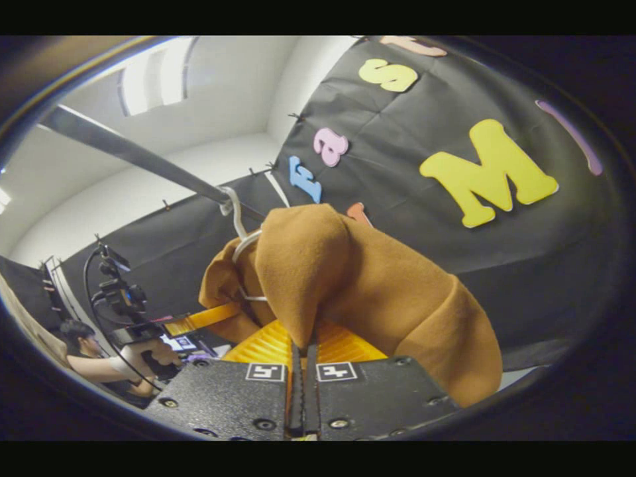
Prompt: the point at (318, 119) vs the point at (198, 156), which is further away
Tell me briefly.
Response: It's the point at (198, 156).

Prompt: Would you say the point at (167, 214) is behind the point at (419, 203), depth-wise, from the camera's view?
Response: Yes.

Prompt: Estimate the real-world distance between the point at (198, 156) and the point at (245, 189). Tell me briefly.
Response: The distance is about 84.5 centimeters.

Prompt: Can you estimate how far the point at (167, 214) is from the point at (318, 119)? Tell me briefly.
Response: About 126.0 centimeters.

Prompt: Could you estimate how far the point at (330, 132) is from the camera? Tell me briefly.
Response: I'd say 71.3 centimeters.

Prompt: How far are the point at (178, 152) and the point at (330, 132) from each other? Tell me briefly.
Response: They're about 158.0 centimeters apart.

